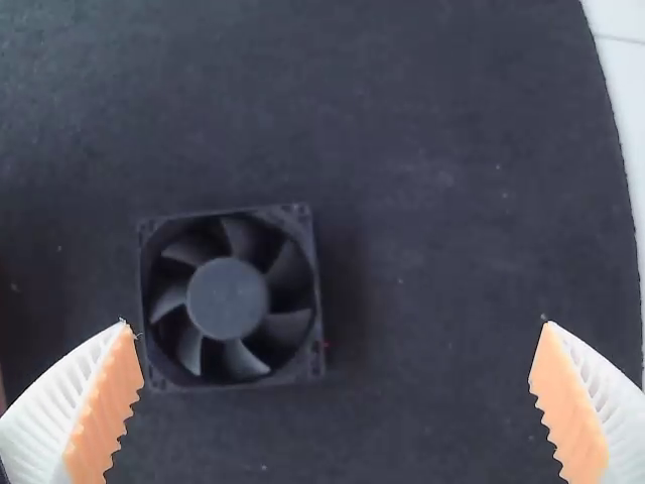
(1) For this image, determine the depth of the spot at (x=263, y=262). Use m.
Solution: roughly 0.275 metres
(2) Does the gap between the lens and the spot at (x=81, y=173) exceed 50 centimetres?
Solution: no
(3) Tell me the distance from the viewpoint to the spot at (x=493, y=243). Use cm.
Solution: roughly 31.0 centimetres
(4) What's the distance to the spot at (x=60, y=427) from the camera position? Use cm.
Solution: roughly 9.2 centimetres
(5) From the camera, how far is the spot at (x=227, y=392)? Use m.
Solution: roughly 0.298 metres
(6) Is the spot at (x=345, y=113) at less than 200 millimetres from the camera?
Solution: no
